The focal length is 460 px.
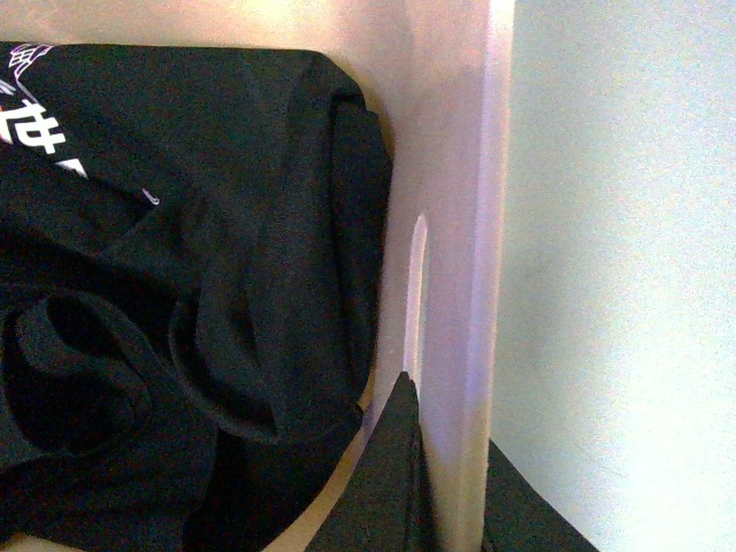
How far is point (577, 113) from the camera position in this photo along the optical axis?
11.22 inches

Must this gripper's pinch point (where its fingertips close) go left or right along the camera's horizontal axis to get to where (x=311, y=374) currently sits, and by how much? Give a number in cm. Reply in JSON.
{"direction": "left", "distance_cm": 2.9}

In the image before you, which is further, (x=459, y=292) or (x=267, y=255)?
(x=267, y=255)

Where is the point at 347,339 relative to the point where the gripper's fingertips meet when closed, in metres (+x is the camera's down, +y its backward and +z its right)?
(0.000, -0.080, -0.016)

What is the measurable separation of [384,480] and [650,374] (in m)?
0.279

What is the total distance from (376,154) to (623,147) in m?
0.191

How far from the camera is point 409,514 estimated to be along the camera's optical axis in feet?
0.214

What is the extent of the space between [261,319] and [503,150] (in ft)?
0.422

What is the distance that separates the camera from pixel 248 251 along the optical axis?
0.192 meters

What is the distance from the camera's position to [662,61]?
0.285m

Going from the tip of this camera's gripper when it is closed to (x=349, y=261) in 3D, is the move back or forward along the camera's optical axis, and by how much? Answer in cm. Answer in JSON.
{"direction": "forward", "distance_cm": 7.6}

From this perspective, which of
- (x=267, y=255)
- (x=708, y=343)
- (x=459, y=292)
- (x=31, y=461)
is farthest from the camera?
(x=708, y=343)

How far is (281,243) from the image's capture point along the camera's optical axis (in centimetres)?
16.8

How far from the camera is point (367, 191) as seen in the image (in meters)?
0.178

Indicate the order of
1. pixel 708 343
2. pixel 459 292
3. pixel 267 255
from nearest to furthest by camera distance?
pixel 459 292, pixel 267 255, pixel 708 343

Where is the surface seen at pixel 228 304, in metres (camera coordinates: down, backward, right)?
(0.010, -0.197, -0.060)

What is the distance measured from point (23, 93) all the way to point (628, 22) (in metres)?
0.340

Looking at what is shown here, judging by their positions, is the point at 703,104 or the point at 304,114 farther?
the point at 703,104

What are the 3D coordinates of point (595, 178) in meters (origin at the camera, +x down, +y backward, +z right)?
(-0.064, -0.285, 0.142)

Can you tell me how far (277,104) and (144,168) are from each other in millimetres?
75

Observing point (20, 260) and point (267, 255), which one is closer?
point (267, 255)

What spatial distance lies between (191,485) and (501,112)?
0.712ft

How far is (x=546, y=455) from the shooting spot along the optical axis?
0.931 ft

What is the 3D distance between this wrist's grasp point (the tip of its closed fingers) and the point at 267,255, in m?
0.091

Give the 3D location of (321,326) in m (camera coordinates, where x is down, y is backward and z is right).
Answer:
(0.017, -0.171, -0.017)

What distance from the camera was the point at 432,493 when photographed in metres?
0.074

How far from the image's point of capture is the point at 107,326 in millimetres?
215
